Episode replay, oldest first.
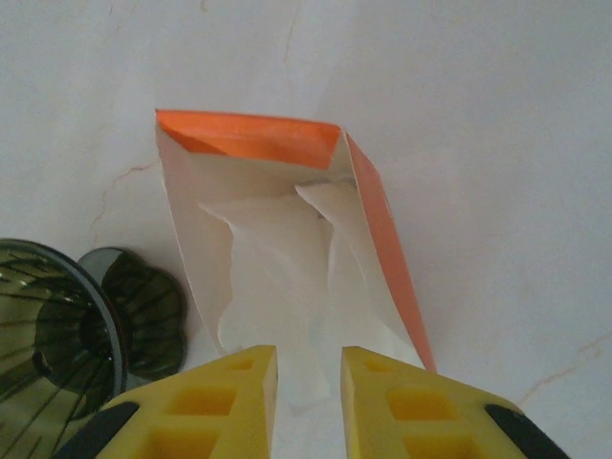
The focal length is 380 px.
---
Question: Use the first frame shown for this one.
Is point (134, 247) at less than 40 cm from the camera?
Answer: yes

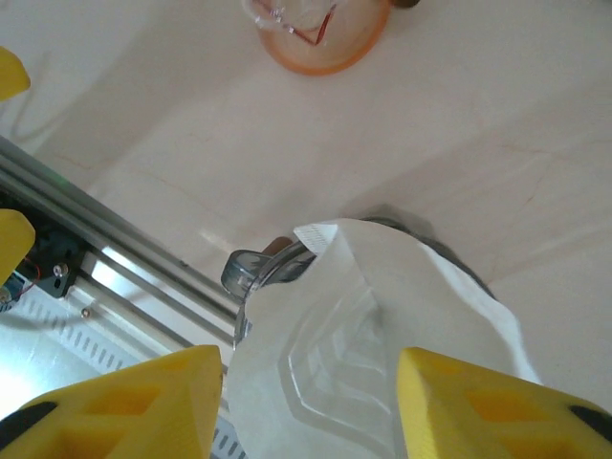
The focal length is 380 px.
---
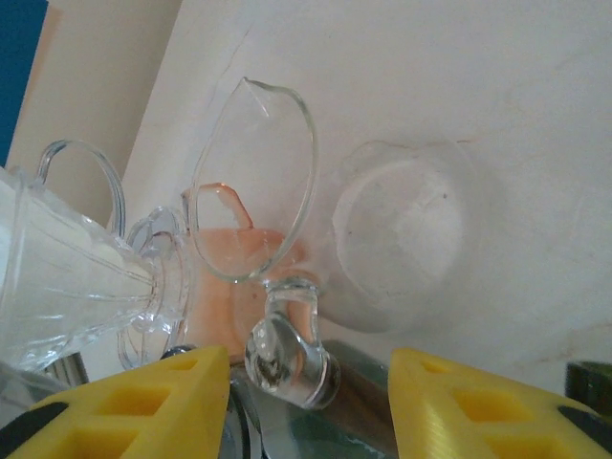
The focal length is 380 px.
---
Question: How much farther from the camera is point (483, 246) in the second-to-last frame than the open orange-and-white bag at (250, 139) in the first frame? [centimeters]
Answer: 18.7

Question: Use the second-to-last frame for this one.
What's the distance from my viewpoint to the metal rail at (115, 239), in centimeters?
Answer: 36.8

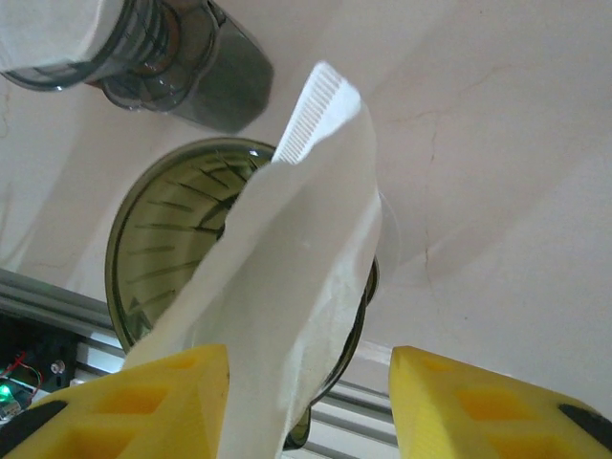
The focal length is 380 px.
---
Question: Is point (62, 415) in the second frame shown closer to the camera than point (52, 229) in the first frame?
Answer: yes

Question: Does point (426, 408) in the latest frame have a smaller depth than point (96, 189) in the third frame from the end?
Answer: yes

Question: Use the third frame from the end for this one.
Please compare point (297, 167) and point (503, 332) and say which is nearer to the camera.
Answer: point (503, 332)

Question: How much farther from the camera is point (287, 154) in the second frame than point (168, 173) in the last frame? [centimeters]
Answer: 17.0

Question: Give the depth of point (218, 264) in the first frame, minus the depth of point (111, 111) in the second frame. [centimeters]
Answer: -23.7

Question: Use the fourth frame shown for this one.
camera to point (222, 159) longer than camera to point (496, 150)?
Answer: no

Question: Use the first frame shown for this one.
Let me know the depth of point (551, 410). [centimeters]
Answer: 20.7

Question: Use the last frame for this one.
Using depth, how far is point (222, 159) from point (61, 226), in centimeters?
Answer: 35.0

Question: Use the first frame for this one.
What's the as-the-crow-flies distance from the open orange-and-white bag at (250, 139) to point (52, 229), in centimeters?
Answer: 20.5

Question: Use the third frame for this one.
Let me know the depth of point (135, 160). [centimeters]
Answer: 52.4

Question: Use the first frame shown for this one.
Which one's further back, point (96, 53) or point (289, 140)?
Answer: point (96, 53)

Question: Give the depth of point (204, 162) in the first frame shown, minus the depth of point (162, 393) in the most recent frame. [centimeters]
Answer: 4.3

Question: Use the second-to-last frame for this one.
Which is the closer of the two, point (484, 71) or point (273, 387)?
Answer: point (273, 387)

